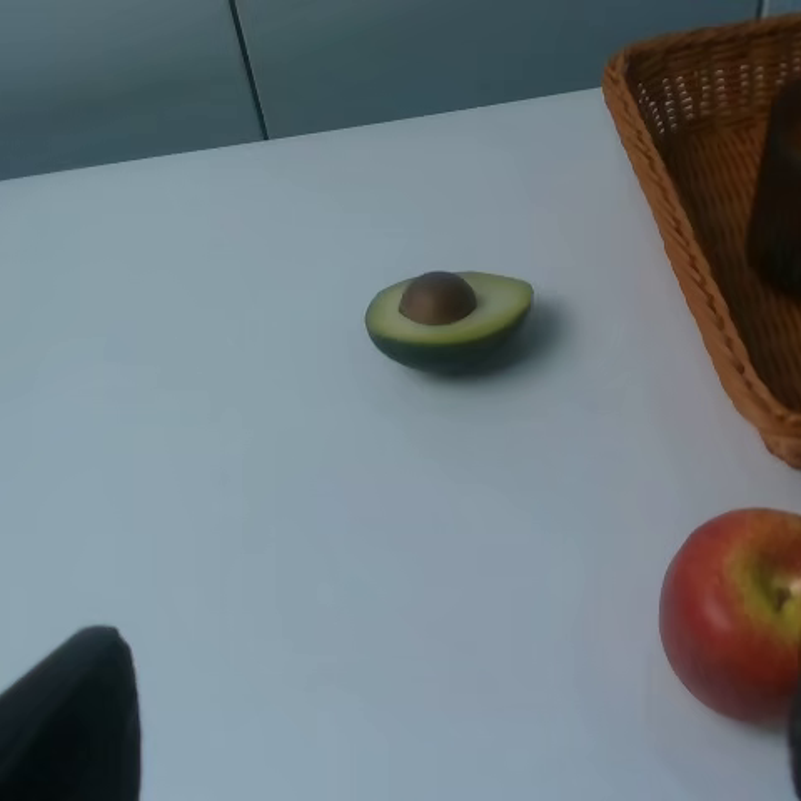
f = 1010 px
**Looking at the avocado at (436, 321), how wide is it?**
2.0 inches

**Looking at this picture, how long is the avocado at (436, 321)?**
3.1 inches

